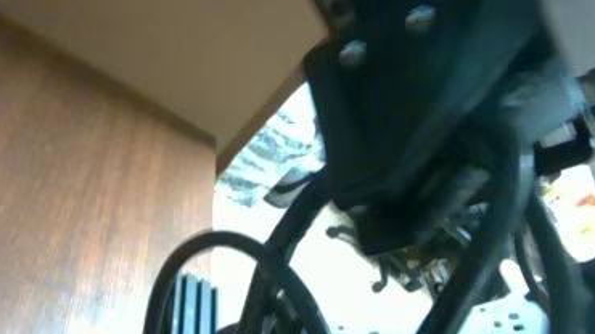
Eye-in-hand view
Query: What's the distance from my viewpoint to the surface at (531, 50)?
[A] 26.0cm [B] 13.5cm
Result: [B]
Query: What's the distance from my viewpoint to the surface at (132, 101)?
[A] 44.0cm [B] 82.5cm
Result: [B]
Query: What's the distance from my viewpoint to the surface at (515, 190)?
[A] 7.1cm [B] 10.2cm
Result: [B]
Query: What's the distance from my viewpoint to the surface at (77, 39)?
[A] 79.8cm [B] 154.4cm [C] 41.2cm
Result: [A]
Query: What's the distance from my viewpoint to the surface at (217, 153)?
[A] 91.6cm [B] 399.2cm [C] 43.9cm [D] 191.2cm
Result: [A]
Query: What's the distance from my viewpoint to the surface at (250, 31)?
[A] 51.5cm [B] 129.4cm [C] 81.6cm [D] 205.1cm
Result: [C]
